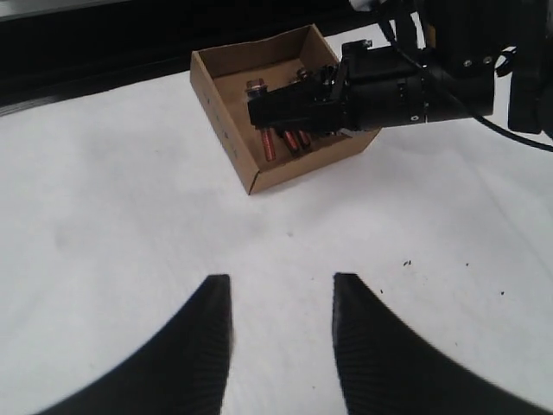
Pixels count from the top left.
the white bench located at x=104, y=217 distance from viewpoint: 393 mm
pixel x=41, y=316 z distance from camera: 348 mm
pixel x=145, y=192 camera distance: 411 mm
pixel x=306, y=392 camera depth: 366 mm
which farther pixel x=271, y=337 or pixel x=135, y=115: Pixel x=135, y=115
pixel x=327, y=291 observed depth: 408 mm
